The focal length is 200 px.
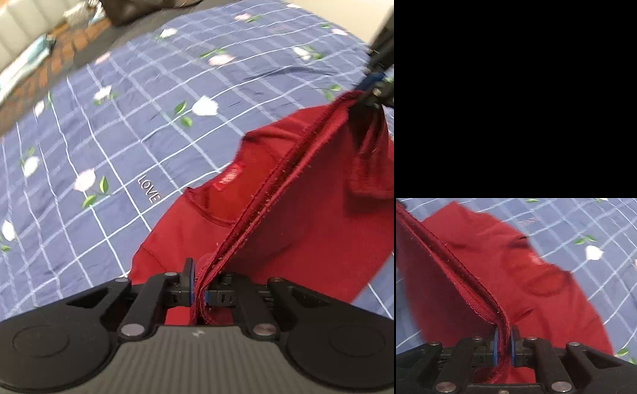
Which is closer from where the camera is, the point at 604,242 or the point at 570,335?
the point at 570,335

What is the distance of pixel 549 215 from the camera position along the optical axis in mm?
514

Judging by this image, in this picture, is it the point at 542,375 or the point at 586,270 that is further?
the point at 586,270

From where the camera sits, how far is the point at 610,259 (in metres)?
0.463

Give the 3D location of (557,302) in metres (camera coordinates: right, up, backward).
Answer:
(0.083, -0.013, -0.399)

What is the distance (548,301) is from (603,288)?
14.8 centimetres

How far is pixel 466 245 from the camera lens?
1.416 feet

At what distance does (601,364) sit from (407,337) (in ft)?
1.224

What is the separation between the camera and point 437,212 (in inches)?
17.81

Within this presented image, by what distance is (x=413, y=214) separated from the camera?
1.557 feet

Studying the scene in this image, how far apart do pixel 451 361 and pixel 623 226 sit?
609mm

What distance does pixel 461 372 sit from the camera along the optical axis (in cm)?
6.6

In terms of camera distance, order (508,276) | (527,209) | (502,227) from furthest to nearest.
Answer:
1. (527,209)
2. (502,227)
3. (508,276)

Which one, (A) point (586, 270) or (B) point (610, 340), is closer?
(B) point (610, 340)

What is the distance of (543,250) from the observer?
1.519 feet

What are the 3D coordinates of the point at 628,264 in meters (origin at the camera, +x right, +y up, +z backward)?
(0.298, 0.080, -0.460)

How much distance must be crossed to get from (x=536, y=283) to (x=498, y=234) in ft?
0.492

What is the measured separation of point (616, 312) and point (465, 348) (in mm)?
413

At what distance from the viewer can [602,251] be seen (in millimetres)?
472

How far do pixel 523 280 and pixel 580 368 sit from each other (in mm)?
345

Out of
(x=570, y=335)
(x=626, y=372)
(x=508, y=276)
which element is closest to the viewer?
(x=626, y=372)

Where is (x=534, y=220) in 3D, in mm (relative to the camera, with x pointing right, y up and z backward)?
(50, 201, -500)

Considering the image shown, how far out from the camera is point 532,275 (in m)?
0.416
